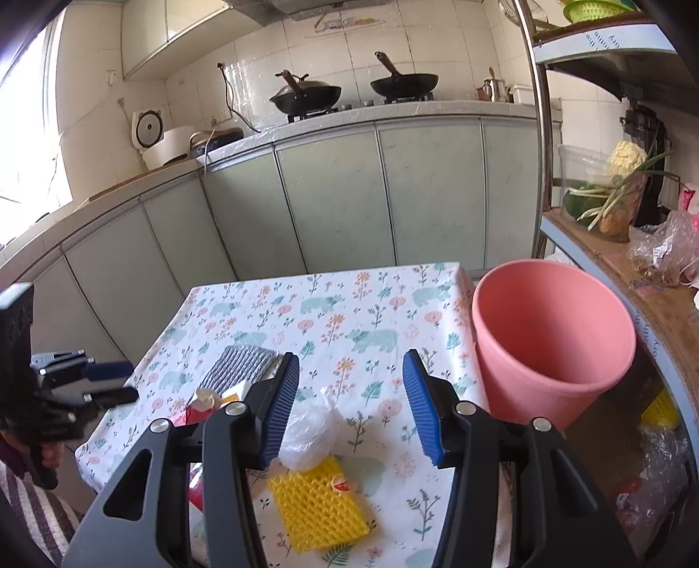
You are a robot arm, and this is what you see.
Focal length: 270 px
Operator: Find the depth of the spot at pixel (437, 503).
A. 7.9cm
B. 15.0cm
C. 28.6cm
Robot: B
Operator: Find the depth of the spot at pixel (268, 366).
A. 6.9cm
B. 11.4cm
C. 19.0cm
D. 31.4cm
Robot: D
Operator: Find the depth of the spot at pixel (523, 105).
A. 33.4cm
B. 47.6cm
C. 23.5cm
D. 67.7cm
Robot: D
